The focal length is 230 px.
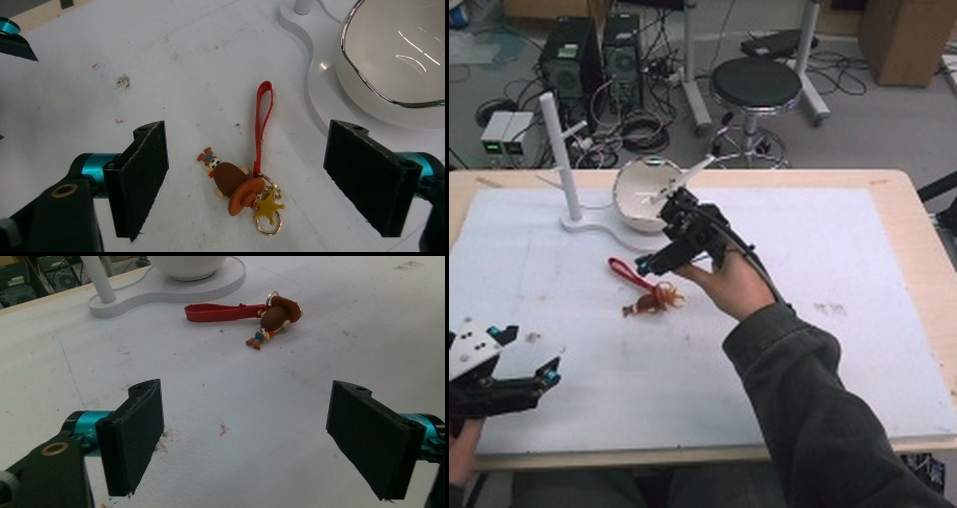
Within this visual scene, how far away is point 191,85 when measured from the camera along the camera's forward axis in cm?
27.6

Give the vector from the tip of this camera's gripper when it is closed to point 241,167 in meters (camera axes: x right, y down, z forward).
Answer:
(0.010, 0.033, 0.102)

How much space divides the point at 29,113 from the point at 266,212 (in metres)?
0.30

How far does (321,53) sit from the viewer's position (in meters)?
0.26

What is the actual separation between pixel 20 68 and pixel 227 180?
0.33 meters

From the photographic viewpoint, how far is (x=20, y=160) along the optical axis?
0.838 feet

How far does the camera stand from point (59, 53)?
12.56 inches

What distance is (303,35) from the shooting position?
282 mm

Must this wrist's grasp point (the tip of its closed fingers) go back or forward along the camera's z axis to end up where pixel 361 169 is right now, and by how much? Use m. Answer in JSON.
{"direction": "back", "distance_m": 0.030}

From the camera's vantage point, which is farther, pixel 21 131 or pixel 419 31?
pixel 21 131

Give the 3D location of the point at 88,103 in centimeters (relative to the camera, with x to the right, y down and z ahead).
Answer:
(-16.5, -2.7, 28.0)

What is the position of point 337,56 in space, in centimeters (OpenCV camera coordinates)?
(10.5, -6.3, 20.7)

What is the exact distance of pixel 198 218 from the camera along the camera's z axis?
0.21 m

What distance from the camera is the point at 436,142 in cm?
20.8

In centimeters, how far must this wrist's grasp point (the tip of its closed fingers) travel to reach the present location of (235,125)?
13.7

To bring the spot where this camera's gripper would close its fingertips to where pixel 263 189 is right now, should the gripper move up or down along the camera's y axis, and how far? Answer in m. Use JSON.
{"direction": "down", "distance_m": 0.051}

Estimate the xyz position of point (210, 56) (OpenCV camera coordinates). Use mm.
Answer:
(-15, -89, 292)

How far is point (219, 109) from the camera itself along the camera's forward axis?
0.848 feet

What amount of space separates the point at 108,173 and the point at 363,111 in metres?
0.24

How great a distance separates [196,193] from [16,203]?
0.19 m

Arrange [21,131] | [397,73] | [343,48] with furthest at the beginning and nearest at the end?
[21,131] → [397,73] → [343,48]

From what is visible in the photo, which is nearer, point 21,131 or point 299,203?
point 299,203

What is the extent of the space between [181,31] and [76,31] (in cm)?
16.1

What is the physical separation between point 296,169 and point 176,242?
132mm

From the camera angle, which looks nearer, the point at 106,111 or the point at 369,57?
the point at 369,57

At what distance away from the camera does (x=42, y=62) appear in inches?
12.40

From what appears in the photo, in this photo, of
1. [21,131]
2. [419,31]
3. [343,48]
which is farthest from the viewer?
[21,131]
